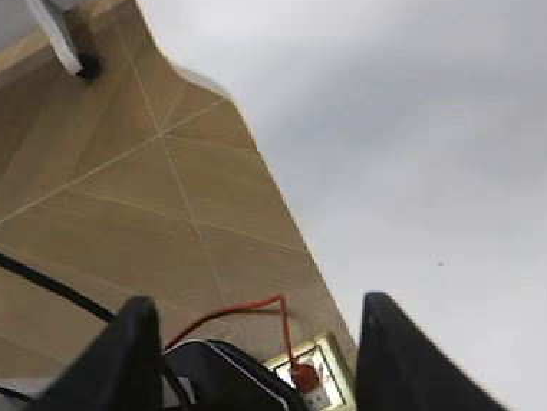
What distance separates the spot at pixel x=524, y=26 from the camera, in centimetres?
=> 35.4 cm
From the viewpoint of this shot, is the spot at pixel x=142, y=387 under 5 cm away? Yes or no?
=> no
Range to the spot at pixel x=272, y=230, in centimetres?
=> 109.6 cm
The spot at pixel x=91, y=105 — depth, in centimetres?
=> 133.5 cm
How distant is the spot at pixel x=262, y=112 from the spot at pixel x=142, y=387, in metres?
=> 0.281 m
